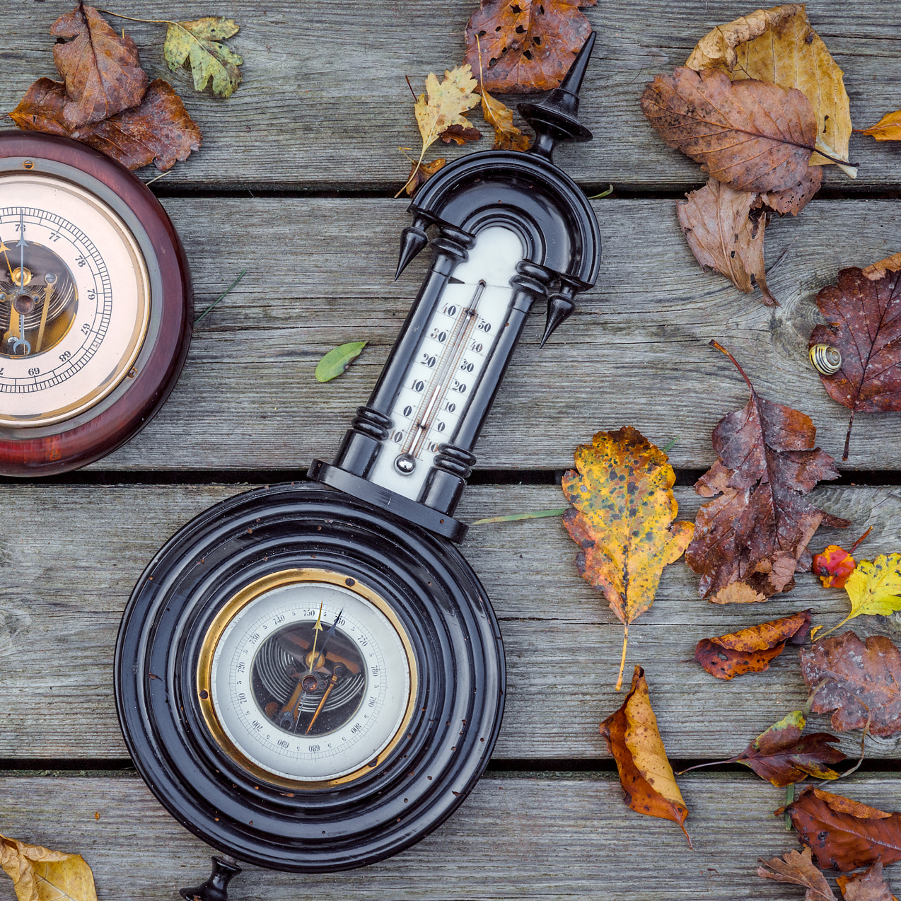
distance from camera to the yellow spotted leaf located at column 624, row 522 (inches) = 22
distance camera to the mahogany wooden case (inches) = 20
depth reading for the orange autumn leaf located at column 643, row 757 (inches) = 22
true distance the yellow spotted leaf located at column 624, row 522 to the white barometer dial located at column 20, row 299 (inches) = 13
viewer distance to the brown oak leaf located at column 757, row 502 (inches) = 22
Euclidean the mahogany wooden case located at column 82, row 425–the brown oak leaf located at column 757, row 502 (inches) = 14
